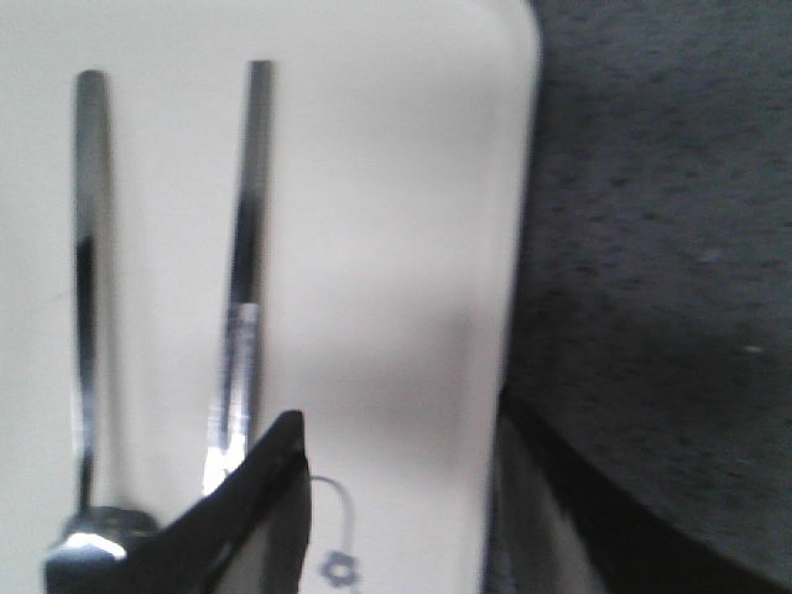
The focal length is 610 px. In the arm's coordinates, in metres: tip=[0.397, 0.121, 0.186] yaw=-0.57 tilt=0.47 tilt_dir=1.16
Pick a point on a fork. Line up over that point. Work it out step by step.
Fork: pixel (87, 272)
Going straight down, the gripper lands at: (424, 410)
Offset right in the picture ≈ -0.104 m
Offset up in the picture ≈ 0.045 m
Picture right, in the arm's axes = (cos(yaw), sin(yaw)) = (cos(-0.57), sin(-0.57)) = (0.842, -0.540)
Picture up, in the arm's axes = (-sin(yaw), cos(yaw)) = (0.540, 0.842)
Move = offset right × picture right + offset up × picture up = -0.104 × (0.842, -0.540) + 0.045 × (0.540, 0.842) = (-0.063, 0.094) m
Target = tip + move = (0.397, 0.121) + (-0.063, 0.094) = (0.334, 0.215) m
Length of the move = √((-0.063)² + 0.094²) = 0.113 m
Lined up to begin with (within 0.02 m)? 0.113 ≥ 0.02, so no
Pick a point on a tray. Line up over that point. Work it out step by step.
Tray: pixel (396, 186)
Going straight down, the gripper lands at: (424, 410)
Offset right in the picture ≈ -0.007 m
Offset up in the picture ≈ 0.069 m
Picture right, in the arm's axes = (cos(yaw), sin(yaw)) = (cos(-0.57), sin(-0.57)) = (0.842, -0.540)
Picture up, in the arm's axes = (-sin(yaw), cos(yaw)) = (0.540, 0.842)
Move = offset right × picture right + offset up × picture up = -0.007 × (0.842, -0.540) + 0.069 × (0.540, 0.842) = (0.031, 0.062) m
Target = tip + move = (0.397, 0.121) + (0.031, 0.062) = (0.428, 0.183) m
Length of the move = √(0.031² + 0.062²) = 0.069 m
Lined up to begin with (within 0.02 m)? 0.069 ≥ 0.02, so no
